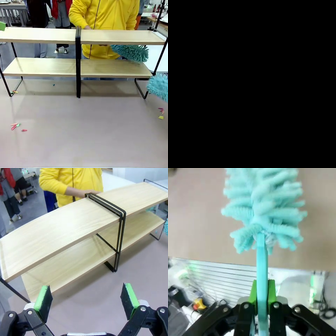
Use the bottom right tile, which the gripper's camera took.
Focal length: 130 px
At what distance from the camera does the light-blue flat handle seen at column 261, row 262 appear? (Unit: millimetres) Roughly 106 millimetres.
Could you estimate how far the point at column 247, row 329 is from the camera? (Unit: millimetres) 73 millimetres from the camera.
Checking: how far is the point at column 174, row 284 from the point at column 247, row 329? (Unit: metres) About 0.909 metres apart.
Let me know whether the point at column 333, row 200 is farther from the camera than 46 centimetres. No
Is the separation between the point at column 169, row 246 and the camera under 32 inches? Yes
